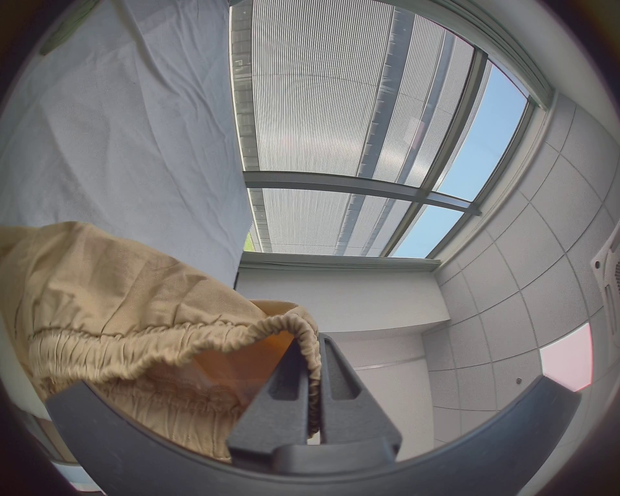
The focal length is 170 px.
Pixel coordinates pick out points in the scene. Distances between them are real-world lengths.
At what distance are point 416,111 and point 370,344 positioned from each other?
264.9cm

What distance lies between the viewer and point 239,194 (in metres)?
1.119

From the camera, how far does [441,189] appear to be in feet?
4.636

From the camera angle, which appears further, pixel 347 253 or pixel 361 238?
pixel 347 253

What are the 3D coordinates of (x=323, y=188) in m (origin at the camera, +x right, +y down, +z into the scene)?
(0.111, -0.490, 1.308)

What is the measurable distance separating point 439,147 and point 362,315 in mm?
1884

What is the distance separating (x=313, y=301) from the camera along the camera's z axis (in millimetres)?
1875

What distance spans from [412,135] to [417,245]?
5.055ft

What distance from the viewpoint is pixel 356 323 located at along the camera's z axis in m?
1.777

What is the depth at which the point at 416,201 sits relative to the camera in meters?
1.389

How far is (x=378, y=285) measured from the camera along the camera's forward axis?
206.2 cm

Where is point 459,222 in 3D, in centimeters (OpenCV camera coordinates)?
(196.9, -34.6, 173.1)

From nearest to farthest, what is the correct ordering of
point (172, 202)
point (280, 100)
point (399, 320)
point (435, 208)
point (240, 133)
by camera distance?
1. point (172, 202)
2. point (280, 100)
3. point (240, 133)
4. point (435, 208)
5. point (399, 320)

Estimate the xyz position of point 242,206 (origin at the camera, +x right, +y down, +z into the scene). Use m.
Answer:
(-0.515, -0.327, 1.227)

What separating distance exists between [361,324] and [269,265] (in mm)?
1280

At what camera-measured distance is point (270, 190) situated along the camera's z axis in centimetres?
134.5

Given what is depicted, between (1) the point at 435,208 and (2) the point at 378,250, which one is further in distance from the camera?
(2) the point at 378,250

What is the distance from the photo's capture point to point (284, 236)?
1801 mm

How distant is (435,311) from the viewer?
6.251 feet

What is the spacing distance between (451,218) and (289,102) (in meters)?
2.172

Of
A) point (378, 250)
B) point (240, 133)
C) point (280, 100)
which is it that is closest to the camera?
point (280, 100)

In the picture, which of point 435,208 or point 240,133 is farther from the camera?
point 435,208

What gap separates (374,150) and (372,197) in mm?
430
